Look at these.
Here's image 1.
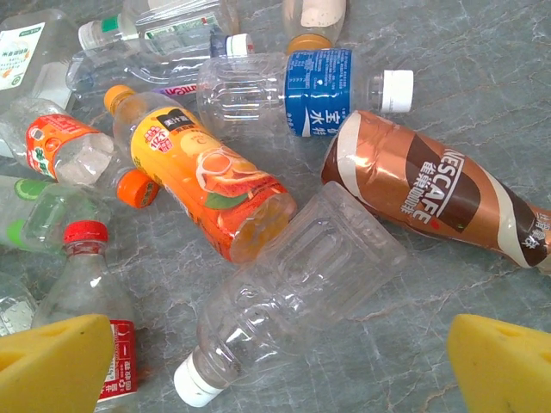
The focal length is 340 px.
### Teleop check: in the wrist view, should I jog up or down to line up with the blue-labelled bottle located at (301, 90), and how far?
up 4.1 cm

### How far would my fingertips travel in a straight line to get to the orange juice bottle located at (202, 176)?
14.9 cm

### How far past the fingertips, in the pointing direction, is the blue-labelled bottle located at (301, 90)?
17.7 cm

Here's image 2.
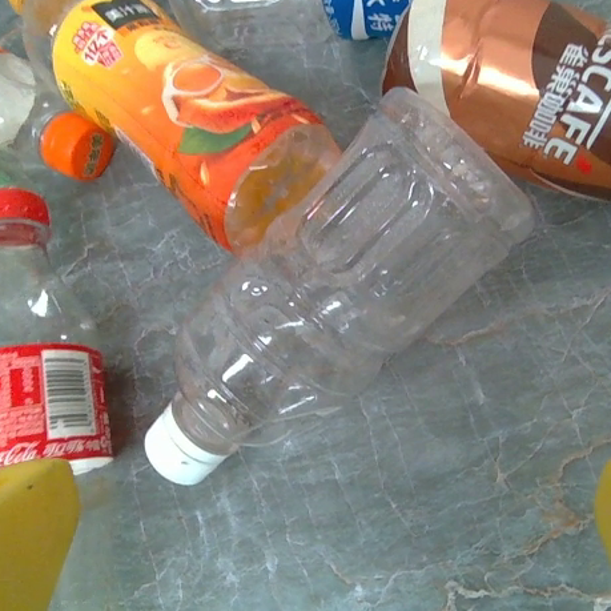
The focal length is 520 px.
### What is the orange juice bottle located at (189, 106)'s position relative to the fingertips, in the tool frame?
left 5.4 cm; up 4.9 cm; forward 13.3 cm

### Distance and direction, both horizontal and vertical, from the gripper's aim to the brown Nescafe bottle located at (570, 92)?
right 7.3 cm; up 5.7 cm

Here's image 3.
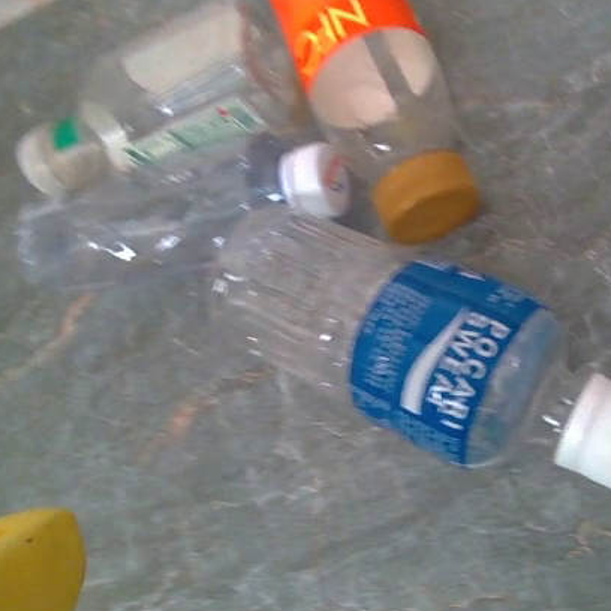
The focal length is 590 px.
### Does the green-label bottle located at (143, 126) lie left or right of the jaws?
left

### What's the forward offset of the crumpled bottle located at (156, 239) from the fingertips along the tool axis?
19.7 cm

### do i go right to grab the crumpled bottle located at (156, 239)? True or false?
false

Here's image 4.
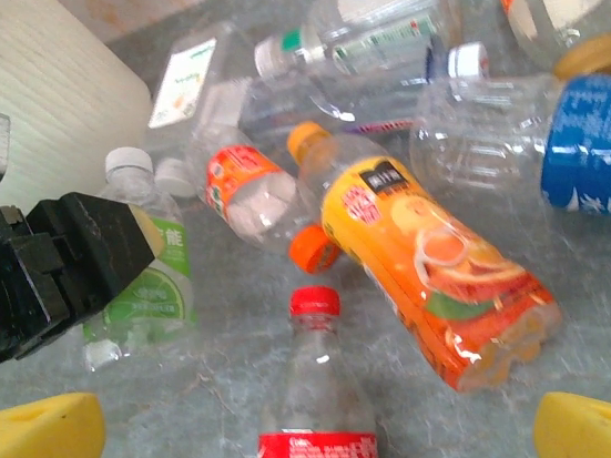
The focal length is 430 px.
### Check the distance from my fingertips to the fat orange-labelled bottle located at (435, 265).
12.4 cm

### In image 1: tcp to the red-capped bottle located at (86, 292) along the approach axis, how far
11.9 cm

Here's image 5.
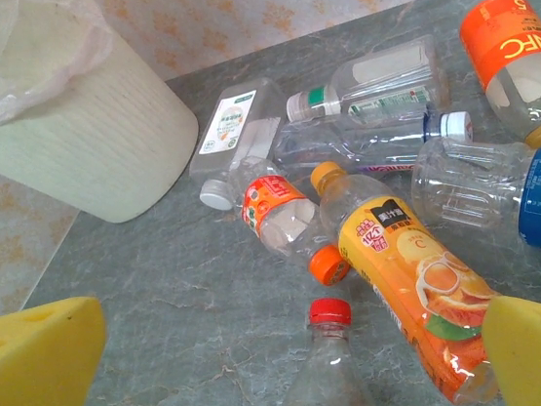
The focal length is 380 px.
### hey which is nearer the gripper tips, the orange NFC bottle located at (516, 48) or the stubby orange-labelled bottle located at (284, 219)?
the stubby orange-labelled bottle

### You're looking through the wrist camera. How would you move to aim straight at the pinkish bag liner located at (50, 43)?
left 24.9 cm; up 2.1 cm

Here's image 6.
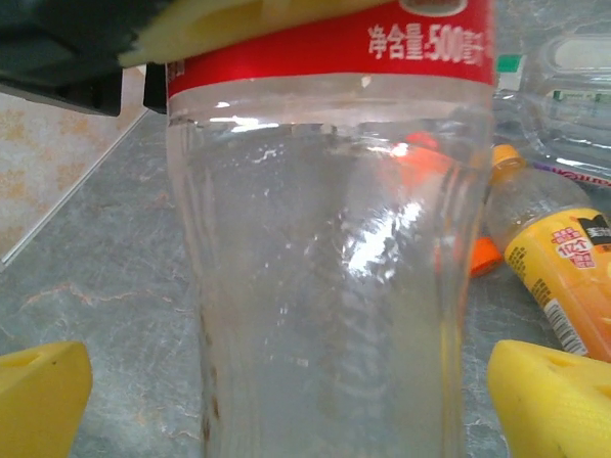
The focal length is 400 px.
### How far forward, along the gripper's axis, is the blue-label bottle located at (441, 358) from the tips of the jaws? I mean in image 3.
8.3 cm

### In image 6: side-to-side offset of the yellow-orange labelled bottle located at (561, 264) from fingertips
right 16.1 cm

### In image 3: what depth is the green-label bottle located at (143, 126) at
29.3 cm

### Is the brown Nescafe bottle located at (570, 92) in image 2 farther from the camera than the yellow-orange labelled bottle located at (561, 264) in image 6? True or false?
false

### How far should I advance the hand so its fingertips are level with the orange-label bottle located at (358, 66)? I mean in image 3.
18.4 cm

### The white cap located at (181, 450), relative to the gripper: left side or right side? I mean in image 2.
left

